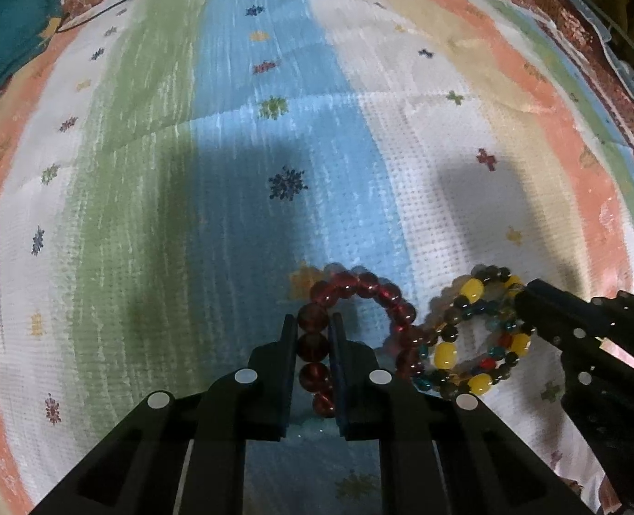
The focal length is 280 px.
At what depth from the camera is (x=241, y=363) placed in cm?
13.0

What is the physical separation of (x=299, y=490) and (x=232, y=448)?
105mm

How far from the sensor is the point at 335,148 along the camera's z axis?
0.166 meters

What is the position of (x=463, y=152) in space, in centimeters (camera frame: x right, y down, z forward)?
(10.5, -7.4, 17.2)

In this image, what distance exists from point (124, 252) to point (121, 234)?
12mm

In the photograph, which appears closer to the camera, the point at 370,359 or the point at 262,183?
the point at 370,359

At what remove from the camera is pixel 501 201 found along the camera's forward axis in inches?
6.52

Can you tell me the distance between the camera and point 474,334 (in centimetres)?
14.4

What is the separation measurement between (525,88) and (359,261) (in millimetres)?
294

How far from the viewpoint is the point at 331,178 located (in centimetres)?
16.0

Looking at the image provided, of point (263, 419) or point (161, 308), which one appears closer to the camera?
point (263, 419)

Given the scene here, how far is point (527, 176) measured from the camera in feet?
0.572

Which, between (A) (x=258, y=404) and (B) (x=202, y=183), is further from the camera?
(B) (x=202, y=183)

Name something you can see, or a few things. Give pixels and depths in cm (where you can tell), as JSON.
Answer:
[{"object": "dark red bead bracelet", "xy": [370, 290]}, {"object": "striped cloth", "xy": [261, 158], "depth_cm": 16.2}]

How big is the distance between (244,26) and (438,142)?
0.214 meters

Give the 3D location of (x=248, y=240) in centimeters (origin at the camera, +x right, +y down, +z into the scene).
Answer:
(-3.7, -0.9, 14.9)

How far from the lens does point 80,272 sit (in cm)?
13.0

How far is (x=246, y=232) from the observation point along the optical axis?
150 millimetres
